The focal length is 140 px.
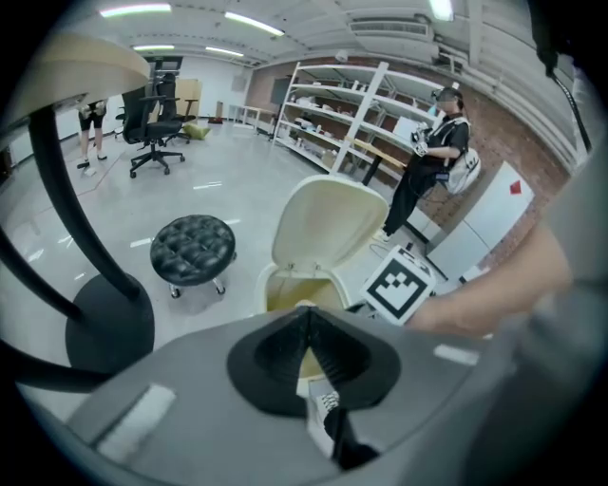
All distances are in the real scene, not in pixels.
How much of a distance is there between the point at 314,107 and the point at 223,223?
240.3 cm

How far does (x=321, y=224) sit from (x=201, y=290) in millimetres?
585

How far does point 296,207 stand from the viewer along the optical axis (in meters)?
0.193

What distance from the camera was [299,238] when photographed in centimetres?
24.7

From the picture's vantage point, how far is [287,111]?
275.3 cm

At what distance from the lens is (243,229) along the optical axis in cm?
84.1

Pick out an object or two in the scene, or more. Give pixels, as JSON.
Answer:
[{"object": "person", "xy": [432, 157]}]

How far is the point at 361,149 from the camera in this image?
2.065 m

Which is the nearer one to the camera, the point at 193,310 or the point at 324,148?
the point at 193,310

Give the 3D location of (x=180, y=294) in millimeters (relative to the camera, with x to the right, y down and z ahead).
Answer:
(-502, 247, 448)

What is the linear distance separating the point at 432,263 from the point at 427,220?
0.649m

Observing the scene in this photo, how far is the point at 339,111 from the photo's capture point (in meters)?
2.006

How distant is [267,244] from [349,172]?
2096 millimetres

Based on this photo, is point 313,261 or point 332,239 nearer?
point 332,239

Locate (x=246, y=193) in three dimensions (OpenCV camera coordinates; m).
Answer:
(-0.496, -0.343, 1.136)

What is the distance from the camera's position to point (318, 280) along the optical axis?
0.339 meters

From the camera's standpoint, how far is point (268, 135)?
341.1 cm

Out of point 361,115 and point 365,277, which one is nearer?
point 365,277
